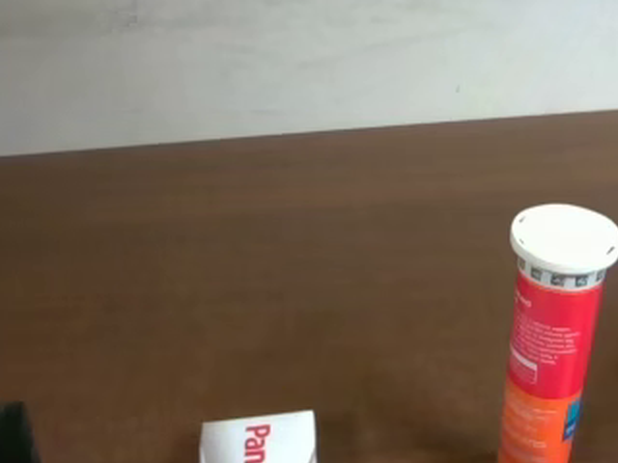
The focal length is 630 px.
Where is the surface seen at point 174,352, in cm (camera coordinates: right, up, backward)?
(-7.7, -6.9, -37.0)

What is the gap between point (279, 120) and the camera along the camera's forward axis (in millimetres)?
619

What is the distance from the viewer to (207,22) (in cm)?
56.8

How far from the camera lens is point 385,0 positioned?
559 mm

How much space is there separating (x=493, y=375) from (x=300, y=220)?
0.204 meters

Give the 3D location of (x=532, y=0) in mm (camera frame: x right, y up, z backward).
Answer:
(206, 213, -559)

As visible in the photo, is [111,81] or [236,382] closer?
[236,382]

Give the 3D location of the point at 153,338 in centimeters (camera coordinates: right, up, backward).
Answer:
(-9.2, -6.4, -38.2)

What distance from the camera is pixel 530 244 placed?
19.5cm

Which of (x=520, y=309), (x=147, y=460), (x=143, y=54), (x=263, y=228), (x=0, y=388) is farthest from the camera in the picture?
(x=143, y=54)

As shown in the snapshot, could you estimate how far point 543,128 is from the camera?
58.8cm

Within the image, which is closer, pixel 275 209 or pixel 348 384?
pixel 348 384

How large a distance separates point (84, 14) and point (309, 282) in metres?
0.339

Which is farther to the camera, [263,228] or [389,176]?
[389,176]

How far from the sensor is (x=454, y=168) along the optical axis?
0.534 meters

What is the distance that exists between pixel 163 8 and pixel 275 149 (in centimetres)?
16.0

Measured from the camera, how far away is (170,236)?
48.0 cm

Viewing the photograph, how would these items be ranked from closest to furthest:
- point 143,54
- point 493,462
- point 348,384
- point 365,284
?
point 493,462
point 348,384
point 365,284
point 143,54

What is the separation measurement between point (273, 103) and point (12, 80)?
243mm

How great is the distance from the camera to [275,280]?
1.379 ft

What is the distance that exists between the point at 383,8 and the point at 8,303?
0.390 meters

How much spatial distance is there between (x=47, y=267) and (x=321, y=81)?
0.970 feet

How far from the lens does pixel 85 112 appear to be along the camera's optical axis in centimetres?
61.3
